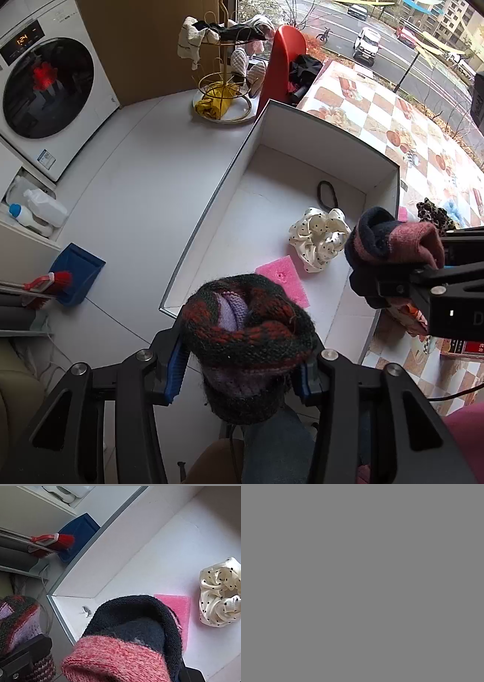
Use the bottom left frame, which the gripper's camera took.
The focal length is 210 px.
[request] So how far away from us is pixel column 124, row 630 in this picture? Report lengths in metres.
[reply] 0.089
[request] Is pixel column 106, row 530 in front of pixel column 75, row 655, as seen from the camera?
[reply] Nope
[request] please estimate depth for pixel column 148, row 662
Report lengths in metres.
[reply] 0.077
